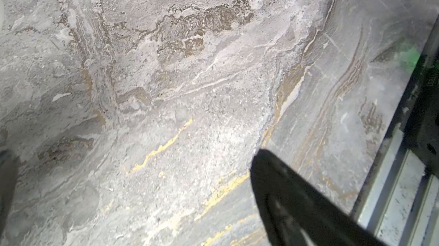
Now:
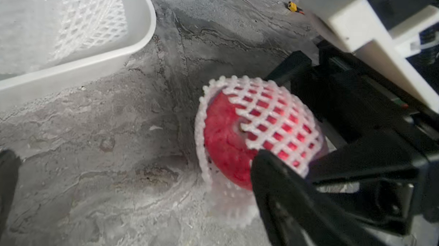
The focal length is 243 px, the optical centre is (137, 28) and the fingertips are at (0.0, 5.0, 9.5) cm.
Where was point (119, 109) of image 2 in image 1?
[8, 91]
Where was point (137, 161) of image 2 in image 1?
[40, 144]
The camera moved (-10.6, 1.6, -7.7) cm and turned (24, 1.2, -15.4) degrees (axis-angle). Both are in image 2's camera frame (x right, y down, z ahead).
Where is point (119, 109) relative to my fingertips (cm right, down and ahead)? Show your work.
Same point in image 1: (8, 91)
Lens distortion: small
Corrected for the turn = (8, 91) rotated by (-24, -1.2, 15.4) degrees = (-55, 171)
Shift in x = -55 - 119 = -174 px
Pixels from centre = -55 - 137 = -192 px
Depth = (focal length × move right - pixels from centre × move ahead) / shift = (243 × (-10.6) - (-192) × (-7.7)) / (-174) = (-2575.8 - 1478.4) / (-174) = -4054.2 / (-174) = 23.3 cm
Right of the camera ≈ -1.7 cm
Down from the camera ≈ 7.3 cm
From the fingertips = (right, down, depth) - fingertips = (-1.7, 7.3, 23.3) - (0.0, 5.0, 9.5) = (-1.7, 2.3, 13.8) cm
Between the fingers? no
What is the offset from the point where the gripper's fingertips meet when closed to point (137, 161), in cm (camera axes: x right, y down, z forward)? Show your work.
Same point in image 1: (40, 144)
Lens distortion: small
Corrected for the turn = (40, 144) rotated by (-24, -1.2, 15.4) degrees = (-55, 264)
Shift in x = -55 - 137 = -192 px
Pixels from centre = -55 - 137 = -192 px
Depth = (focal length × move right - pixels from centre × move ahead) / shift = (243 × (-10.6) - (-192) × (-7.7)) / (-192) = (-2575.8 - 1478.4) / (-192) = -4054.2 / (-192) = 21.1 cm
Right of the camera ≈ 0.1 cm
Down from the camera ≈ 10.8 cm
From the fingertips = (right, down, depth) - fingertips = (0.1, 10.8, 21.1) - (0.0, 5.0, 9.5) = (0.1, 5.8, 11.6) cm
Between the fingers? no
